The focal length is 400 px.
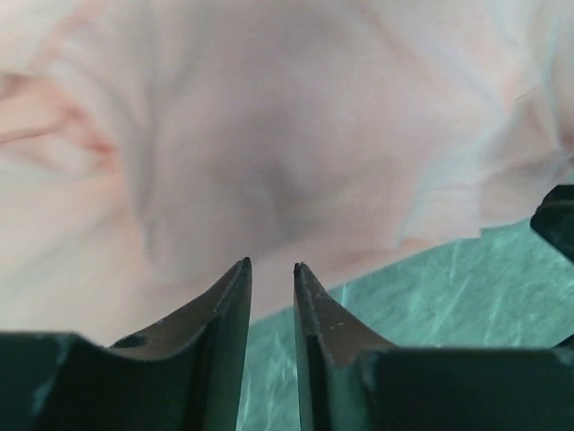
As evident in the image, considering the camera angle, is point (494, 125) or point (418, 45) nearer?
point (418, 45)

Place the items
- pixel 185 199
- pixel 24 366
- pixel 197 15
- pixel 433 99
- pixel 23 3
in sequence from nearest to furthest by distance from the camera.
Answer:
pixel 24 366 → pixel 23 3 → pixel 197 15 → pixel 185 199 → pixel 433 99

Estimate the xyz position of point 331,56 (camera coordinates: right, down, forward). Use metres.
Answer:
(0.019, -0.067, 0.168)

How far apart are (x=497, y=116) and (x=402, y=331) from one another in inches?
5.34

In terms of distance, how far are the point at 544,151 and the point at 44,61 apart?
0.26m

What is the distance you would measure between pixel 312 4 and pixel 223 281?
0.11 meters

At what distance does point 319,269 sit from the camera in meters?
0.20

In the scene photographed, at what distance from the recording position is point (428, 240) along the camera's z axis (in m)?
0.21

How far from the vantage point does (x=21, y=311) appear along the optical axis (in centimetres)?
15.4

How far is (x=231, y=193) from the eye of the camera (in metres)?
0.17

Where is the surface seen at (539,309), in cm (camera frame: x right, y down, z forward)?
(18.9, 7.0, 29.0)

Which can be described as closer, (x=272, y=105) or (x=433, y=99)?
(x=272, y=105)

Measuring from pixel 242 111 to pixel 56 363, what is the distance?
0.13m

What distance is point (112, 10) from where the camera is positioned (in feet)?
0.44

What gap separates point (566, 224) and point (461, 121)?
0.253ft

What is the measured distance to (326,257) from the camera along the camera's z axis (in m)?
0.20

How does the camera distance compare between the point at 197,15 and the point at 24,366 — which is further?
the point at 197,15

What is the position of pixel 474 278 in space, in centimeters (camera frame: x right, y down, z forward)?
(12.1, 4.0, 25.1)

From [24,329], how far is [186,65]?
0.12 m

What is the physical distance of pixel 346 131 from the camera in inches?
7.11

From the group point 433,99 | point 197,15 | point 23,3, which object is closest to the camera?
point 23,3

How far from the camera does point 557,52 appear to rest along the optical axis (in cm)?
21.3

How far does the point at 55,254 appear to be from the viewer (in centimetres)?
15.2
